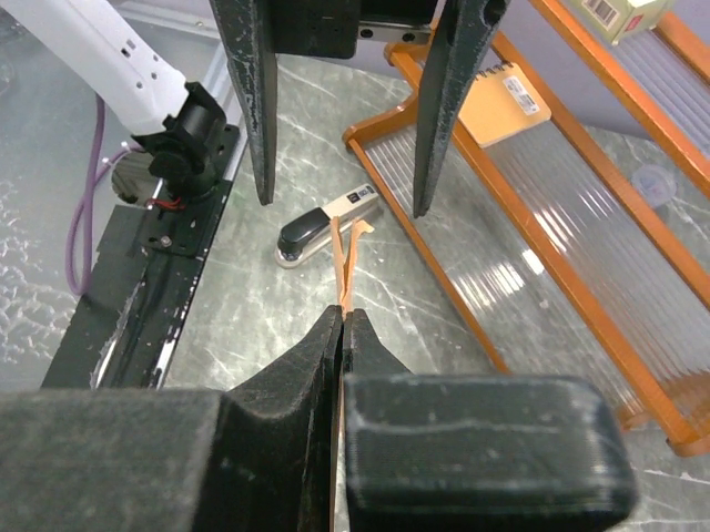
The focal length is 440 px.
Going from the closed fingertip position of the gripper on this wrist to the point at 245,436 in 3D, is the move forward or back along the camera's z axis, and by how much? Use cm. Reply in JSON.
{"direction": "back", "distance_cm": 11.1}

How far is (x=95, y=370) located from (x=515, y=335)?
1.596 ft

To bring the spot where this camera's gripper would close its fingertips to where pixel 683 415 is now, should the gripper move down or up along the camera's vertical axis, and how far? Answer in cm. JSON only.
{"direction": "down", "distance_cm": 12.1}

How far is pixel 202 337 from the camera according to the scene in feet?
1.631

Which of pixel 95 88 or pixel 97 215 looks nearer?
pixel 95 88

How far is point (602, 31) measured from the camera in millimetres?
337

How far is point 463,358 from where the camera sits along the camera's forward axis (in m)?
0.528

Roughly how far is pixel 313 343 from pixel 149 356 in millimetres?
445

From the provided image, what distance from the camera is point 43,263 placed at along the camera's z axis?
0.503m

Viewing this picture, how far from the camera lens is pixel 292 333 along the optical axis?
513mm

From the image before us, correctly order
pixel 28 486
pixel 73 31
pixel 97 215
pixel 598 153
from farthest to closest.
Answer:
pixel 97 215
pixel 598 153
pixel 73 31
pixel 28 486

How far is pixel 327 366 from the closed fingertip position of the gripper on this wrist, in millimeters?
55

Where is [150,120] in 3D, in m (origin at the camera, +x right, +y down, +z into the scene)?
(-0.199, -0.134, 0.405)

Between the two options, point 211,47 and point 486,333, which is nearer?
point 486,333

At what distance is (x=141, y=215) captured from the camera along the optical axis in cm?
53.7

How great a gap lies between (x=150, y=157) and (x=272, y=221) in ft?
0.599

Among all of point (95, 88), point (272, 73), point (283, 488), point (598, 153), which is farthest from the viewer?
point (598, 153)

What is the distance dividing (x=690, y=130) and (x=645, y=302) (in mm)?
265

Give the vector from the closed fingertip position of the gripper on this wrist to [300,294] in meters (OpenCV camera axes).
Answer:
(-0.074, 0.021, 0.382)

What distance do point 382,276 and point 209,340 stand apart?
22.0 cm

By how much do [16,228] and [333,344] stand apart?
0.577 metres

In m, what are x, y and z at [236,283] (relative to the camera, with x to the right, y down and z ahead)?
(-0.153, 0.025, 0.527)

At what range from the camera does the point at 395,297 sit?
1.792ft

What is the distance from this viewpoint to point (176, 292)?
1.678 ft

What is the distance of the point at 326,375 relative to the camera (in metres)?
0.087

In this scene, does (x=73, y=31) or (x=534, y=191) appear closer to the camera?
(x=73, y=31)

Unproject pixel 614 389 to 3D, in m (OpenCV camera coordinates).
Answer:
(0.311, 0.157, 0.536)
